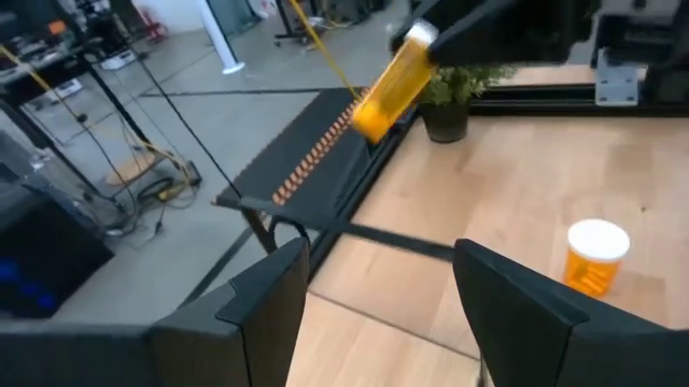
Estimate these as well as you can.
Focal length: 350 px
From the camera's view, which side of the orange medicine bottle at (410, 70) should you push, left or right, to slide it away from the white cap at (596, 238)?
Right
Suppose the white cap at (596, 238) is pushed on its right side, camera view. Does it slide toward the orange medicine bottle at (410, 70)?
Yes
